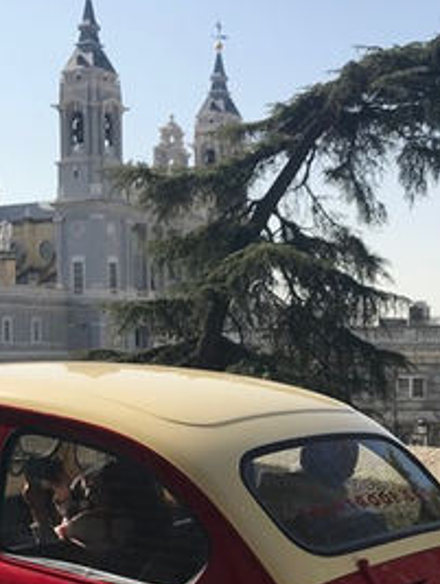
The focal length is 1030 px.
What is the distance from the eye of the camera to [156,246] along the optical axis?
22.0m

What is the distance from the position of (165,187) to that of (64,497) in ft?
61.7

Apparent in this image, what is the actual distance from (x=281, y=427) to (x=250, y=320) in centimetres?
1692

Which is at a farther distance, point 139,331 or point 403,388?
point 403,388

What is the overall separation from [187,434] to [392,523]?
0.79 m

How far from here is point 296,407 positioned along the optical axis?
3.76 meters

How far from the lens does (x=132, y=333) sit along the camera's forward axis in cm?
2237

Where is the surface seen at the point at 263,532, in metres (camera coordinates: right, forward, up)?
(0.13, 2.97, -0.70)

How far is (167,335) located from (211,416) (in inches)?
696

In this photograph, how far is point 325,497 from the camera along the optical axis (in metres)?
3.36

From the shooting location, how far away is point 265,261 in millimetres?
19472

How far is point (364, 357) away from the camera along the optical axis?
20860 mm

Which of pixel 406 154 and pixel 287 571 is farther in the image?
pixel 406 154

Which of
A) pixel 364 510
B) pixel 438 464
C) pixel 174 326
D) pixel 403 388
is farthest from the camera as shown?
pixel 403 388

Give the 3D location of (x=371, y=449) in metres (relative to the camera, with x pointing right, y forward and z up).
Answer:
(0.57, 3.85, -0.59)

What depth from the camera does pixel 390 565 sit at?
318 centimetres

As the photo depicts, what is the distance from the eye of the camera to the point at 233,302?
19.8 m

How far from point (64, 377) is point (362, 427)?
113 centimetres

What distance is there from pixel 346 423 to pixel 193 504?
0.98 meters

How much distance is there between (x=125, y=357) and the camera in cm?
1831

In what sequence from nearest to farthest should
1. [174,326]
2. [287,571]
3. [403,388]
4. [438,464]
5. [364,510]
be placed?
[287,571]
[364,510]
[438,464]
[174,326]
[403,388]

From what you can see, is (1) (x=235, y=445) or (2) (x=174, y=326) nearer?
(1) (x=235, y=445)

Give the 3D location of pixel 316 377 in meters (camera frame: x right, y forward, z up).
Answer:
(1.86, 20.05, -1.66)
